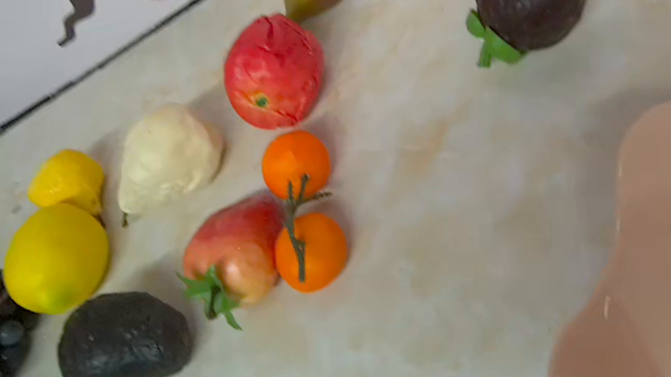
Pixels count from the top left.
**Question:** Someone wants to drag the red apple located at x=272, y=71 to the avocado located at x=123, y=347. Do they drag it right or left in the picture?
**Answer:** left

**Question:** Is the red apple over 4 cm wide? Yes or no?
**Answer:** yes

**Question:** Does the red apple need to move down or up in the image so that it reaches the avocado?
**Answer:** down

